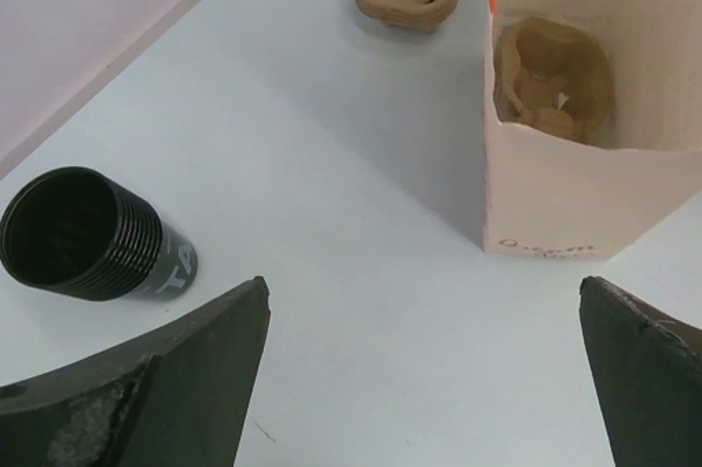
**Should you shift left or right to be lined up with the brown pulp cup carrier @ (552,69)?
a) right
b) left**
a

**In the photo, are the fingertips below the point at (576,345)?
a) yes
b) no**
b

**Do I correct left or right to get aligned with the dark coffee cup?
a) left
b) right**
a

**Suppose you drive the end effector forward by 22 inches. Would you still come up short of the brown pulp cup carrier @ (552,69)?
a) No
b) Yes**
a

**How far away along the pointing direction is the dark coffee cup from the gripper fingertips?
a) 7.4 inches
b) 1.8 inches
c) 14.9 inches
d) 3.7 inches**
a

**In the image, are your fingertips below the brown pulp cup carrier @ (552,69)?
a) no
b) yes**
b

